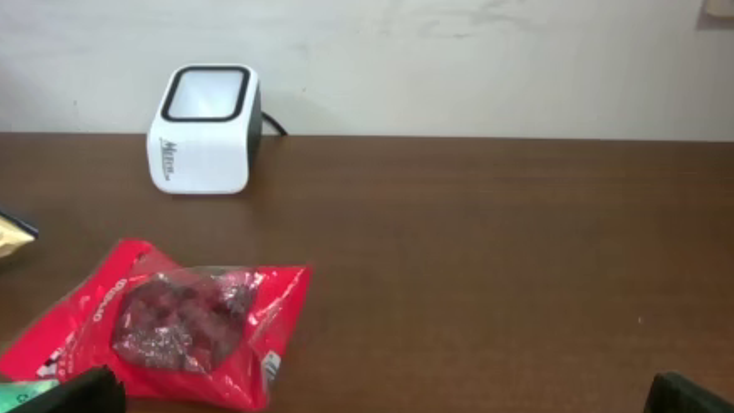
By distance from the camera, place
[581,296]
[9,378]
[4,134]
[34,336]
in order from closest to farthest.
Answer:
[9,378]
[34,336]
[581,296]
[4,134]

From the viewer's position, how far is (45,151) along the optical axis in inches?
23.38

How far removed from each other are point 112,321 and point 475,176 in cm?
35.5

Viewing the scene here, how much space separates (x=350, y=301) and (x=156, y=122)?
0.841 ft

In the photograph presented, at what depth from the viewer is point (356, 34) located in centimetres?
56.8

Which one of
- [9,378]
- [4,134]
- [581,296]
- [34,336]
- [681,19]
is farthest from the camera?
[4,134]

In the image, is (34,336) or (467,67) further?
(467,67)

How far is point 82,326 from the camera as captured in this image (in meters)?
0.32

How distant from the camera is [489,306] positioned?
1.213 feet

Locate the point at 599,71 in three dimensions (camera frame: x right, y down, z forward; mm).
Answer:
(251, -146, 576)

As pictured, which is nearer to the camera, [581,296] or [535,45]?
[581,296]

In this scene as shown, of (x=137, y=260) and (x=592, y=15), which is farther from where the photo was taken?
(x=592, y=15)

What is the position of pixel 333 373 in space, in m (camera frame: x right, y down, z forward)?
(-0.019, 0.098, 0.319)

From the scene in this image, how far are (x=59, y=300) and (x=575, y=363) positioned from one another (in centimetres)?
34.4

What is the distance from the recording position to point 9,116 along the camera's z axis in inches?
24.97

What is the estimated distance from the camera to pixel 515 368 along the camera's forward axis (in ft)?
1.05

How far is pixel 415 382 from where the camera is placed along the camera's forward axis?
31.3cm

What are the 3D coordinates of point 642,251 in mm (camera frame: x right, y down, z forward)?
(220, 36, 425)

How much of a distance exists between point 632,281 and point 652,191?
0.517ft

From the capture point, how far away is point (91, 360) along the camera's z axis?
29.9 centimetres

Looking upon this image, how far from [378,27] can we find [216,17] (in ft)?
0.56

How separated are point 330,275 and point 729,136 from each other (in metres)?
0.51

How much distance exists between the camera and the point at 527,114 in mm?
605
